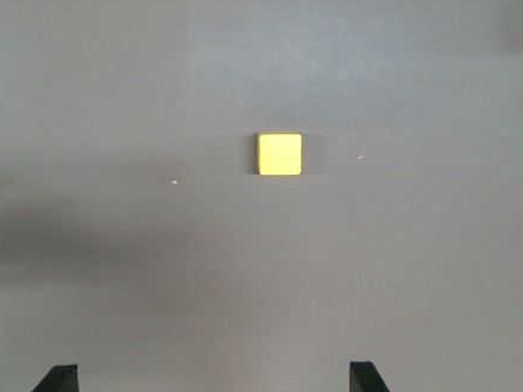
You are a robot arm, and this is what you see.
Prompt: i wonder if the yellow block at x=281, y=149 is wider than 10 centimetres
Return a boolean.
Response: False

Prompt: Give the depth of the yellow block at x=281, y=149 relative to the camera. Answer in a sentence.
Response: Along the camera's viewing axis, the yellow block at x=281, y=149 is 56.2 centimetres out.

